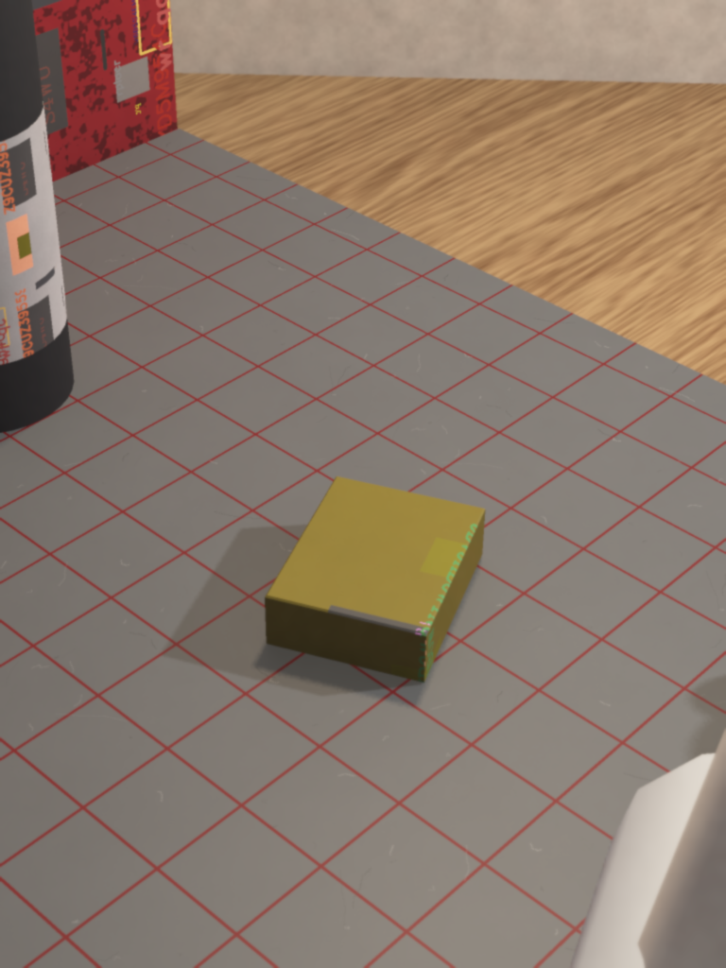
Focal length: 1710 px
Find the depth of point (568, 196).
282.3 centimeters.
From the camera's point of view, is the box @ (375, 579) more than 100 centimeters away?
No.
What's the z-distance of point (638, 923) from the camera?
41.3 centimeters.
